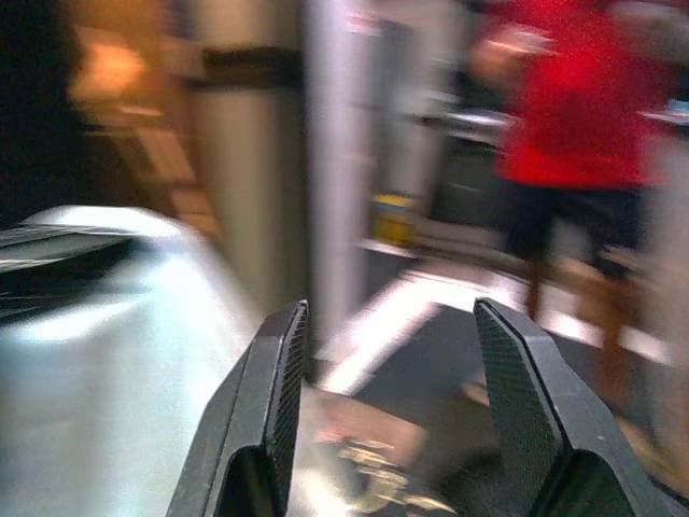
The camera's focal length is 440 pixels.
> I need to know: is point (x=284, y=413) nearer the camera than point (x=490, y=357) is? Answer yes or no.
Yes.
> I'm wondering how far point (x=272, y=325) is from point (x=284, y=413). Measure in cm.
2.1 centimetres.
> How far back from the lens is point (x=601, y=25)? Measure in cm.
86.8 centimetres.
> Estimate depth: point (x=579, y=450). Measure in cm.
6.6 centimetres.
